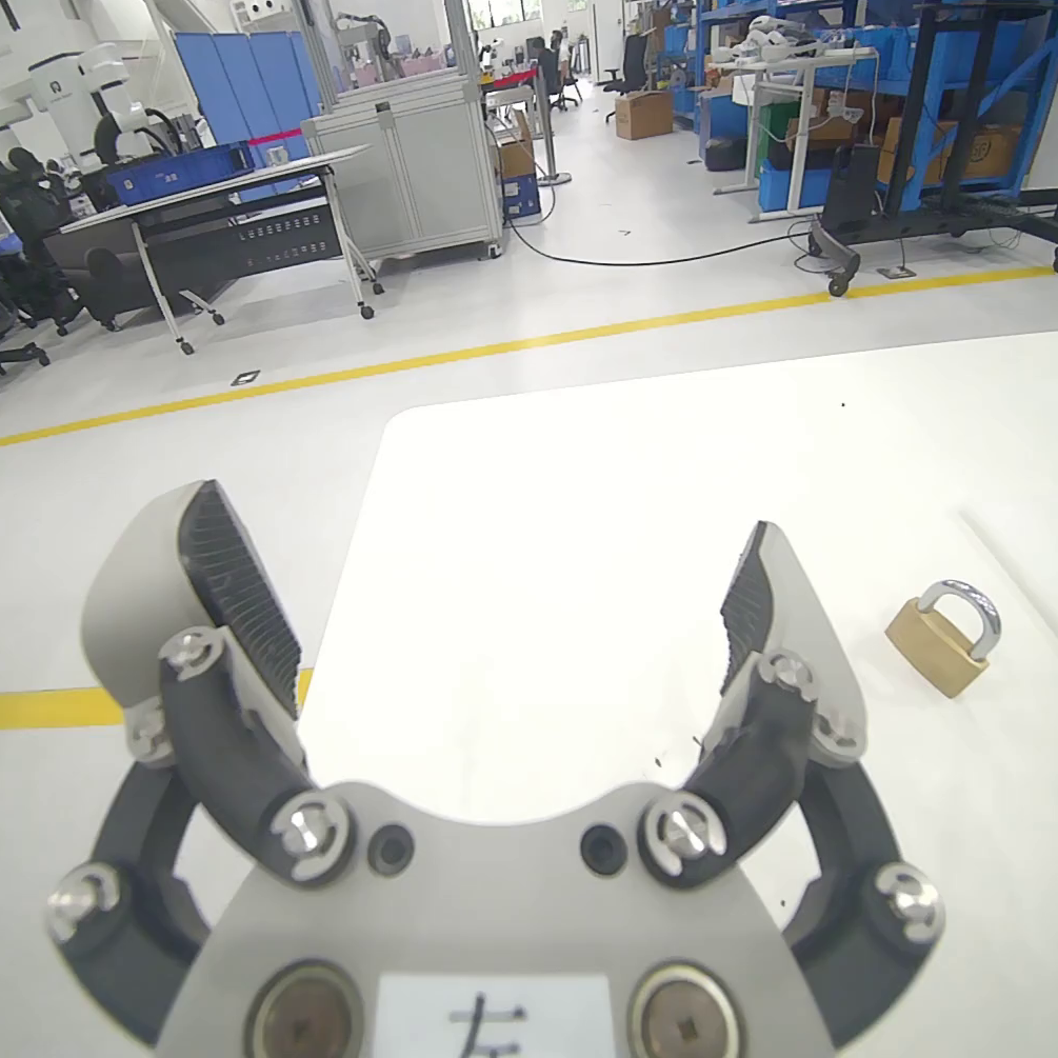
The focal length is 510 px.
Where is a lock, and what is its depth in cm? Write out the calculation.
Pixel: (943, 647)
Edges: (914, 668), (986, 596)
Size in pixels = √((986 - 914)² + (668 - 596)²) = 102 px
Physical size ≈ 5.2 cm
Depth = focal length · physical size / size in pixels = 510 · 5.2 / 102 = 26.0 cm
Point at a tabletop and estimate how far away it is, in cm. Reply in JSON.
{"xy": [592, 496], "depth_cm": 39.4}
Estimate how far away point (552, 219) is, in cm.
302.4
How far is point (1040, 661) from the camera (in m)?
0.252
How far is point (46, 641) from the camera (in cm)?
132.7
